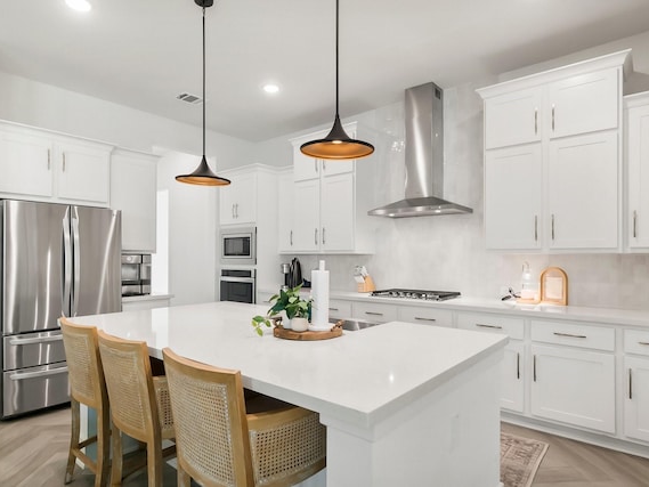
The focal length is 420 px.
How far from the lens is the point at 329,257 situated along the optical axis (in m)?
5.04

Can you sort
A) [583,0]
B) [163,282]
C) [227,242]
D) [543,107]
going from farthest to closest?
[163,282] → [227,242] → [543,107] → [583,0]

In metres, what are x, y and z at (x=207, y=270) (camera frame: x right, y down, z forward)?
(-1.57, 0.37, 5.63)

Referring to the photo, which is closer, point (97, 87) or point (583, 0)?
point (583, 0)

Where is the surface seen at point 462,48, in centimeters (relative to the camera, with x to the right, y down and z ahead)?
(110, -155, 326)

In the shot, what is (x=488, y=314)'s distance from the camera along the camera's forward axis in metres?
3.16

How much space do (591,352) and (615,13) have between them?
2292mm

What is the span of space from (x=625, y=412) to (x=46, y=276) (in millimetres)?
4358

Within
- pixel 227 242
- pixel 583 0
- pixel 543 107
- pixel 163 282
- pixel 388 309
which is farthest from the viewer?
pixel 163 282

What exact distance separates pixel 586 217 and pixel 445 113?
177cm

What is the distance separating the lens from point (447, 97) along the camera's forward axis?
13.4ft

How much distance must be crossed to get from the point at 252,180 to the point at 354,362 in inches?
150

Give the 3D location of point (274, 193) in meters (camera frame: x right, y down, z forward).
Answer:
(-0.61, -0.62, 5.15)

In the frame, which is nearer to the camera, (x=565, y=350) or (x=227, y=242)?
(x=565, y=350)

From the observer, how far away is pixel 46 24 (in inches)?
119

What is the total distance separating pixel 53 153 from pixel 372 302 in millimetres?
3105

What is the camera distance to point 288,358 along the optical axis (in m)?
1.62

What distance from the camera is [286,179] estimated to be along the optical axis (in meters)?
5.08

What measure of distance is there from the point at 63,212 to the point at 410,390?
11.4ft

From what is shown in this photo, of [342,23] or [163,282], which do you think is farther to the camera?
[163,282]

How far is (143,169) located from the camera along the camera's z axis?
4.41m

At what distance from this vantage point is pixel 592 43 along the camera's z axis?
3.14 m

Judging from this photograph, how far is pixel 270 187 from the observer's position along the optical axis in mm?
5106
